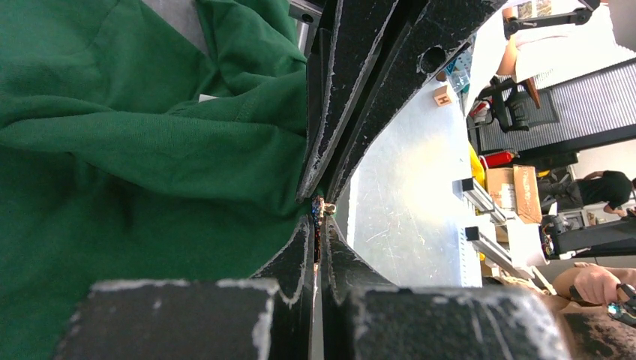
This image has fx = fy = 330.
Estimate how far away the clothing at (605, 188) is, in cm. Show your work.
Actual span ≈ 42.5 cm
Opposite edges: (602, 176), (612, 209)
Apparent span = √((612 − 602)² + (209 − 176)²) = 34 px
Distance = focal length × actual span ÷ apparent span = 330 × 42.5 ÷ 34 = 412.5 cm
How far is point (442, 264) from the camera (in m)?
0.55
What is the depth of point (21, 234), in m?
0.16
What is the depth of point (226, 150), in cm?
18.5
